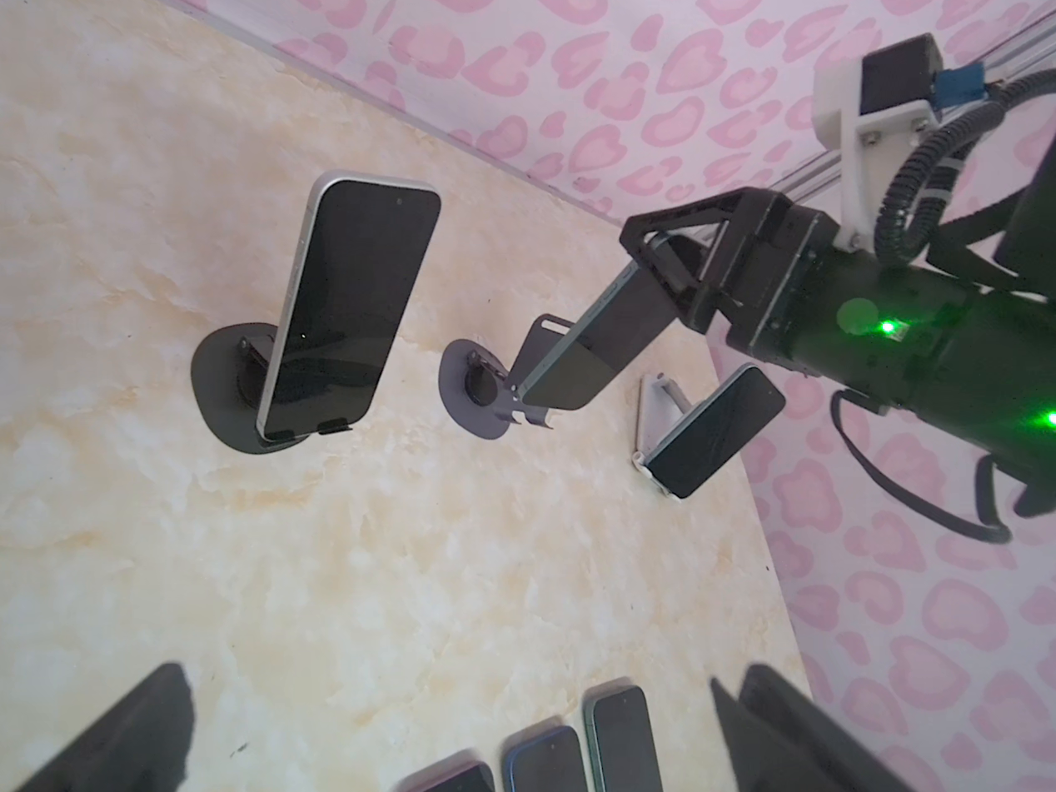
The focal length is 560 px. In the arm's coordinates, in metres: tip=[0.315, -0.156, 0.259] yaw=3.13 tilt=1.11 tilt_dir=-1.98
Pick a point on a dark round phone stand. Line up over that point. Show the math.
Dark round phone stand: pixel (226, 361)
Spot straight below the gripper: (123, 709)
Error right in the image ≈ 0.011 m
Error up in the image ≈ 0.179 m
Image right, in the arm's axes = (cos(yaw), sin(yaw)) = (cos(3.13), sin(3.13)) = (-1.000, 0.012)
Image up, in the arm's axes = (-sin(yaw), cos(yaw)) = (-0.012, -1.000)
Move = error right × image right + error up × image up = 0.011 × (-1.000, 0.012) + 0.179 × (-0.012, -1.000) = (-0.013, -0.179) m
Goal = tip + move = (0.315, -0.156) + (-0.013, -0.179) = (0.302, -0.335) m
Distance to move = √((-0.013)² + (-0.179)²) = 0.179 m
Lined up already (within 0.02 m)? 0.179 ≥ 0.02, so no
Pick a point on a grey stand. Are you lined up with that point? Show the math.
Grey stand: pixel (482, 403)
Spot straight below the gripper: (123, 709)
Error right in the image ≈ 0.221 m
Error up in the image ≈ 0.215 m
Image right, in the arm's axes = (cos(yaw), sin(yaw)) = (cos(3.13), sin(3.13)) = (-1.000, 0.012)
Image up, in the arm's axes = (-sin(yaw), cos(yaw)) = (-0.012, -1.000)
Move = error right × image right + error up × image up = 0.221 × (-1.000, 0.012) + 0.215 × (-0.012, -1.000) = (-0.224, -0.212) m
Goal = tip + move = (0.315, -0.156) + (-0.224, -0.212) = (0.091, -0.368) m
Distance to move = √((-0.224)² + (-0.212)²) = 0.308 m
Lined up (within 0.02 m)? 0.308 ≥ 0.02, so no
